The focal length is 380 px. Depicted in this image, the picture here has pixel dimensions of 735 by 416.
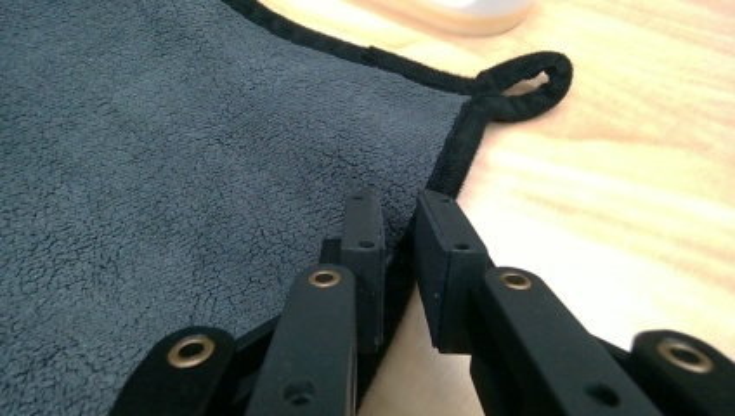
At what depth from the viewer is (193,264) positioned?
0.308 ft

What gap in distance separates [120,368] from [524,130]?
0.144 meters

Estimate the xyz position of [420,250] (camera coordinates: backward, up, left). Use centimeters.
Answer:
(-9.1, -1.0, -1.3)

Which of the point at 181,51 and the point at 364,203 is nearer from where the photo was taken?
the point at 364,203

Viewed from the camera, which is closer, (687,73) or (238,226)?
(238,226)

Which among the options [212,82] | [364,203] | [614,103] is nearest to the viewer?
[364,203]

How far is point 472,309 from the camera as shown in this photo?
2.84 inches

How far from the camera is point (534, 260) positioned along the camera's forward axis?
11.8 cm

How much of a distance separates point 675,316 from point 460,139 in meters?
0.084

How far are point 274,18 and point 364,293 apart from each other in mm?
135

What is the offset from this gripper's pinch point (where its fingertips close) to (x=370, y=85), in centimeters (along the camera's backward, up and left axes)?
(-2.0, 4.9, 0.8)

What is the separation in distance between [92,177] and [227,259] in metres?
0.047

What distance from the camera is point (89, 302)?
0.289 ft

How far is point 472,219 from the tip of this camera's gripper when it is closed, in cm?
2.8

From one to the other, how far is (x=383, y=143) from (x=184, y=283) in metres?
0.066

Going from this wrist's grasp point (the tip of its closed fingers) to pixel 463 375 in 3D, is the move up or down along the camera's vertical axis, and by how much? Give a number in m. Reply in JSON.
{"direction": "down", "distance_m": 0.039}

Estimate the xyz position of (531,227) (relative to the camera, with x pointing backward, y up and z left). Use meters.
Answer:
(-0.124, -0.007, -0.054)

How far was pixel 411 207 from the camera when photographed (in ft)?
0.336

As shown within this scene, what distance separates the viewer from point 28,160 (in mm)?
106

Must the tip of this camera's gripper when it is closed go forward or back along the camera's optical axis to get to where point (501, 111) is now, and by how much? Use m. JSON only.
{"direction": "forward", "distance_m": 0.026}

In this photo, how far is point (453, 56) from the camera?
0.523 ft

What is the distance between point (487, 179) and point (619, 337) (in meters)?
0.061

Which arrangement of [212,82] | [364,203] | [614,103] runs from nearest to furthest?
[364,203]
[212,82]
[614,103]

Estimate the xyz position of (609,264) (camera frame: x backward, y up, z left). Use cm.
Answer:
(-11.9, -1.8, -7.7)

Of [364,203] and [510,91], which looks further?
[510,91]

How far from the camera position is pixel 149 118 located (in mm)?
119

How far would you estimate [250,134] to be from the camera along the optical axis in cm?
11.6
